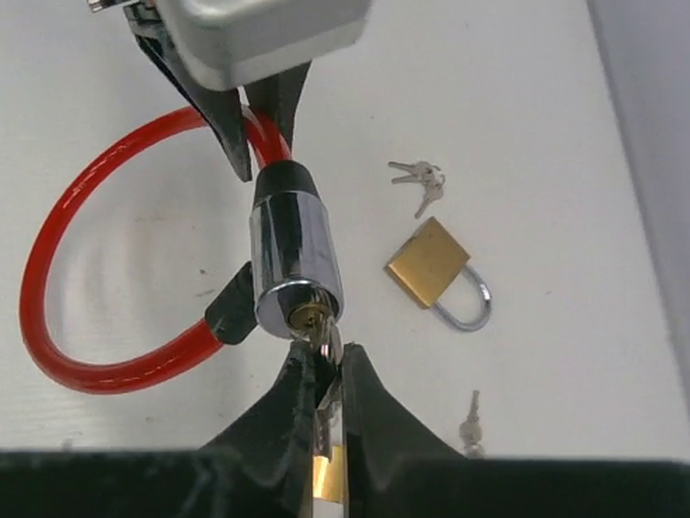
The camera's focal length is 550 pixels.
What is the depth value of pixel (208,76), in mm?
About 117 mm from the camera.
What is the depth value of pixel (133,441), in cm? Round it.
36 cm or so.
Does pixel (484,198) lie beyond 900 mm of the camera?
Nope.
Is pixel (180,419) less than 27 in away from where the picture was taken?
Yep.
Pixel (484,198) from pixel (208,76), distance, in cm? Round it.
It comes to 44 cm.
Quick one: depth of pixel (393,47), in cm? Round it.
Around 53 cm.
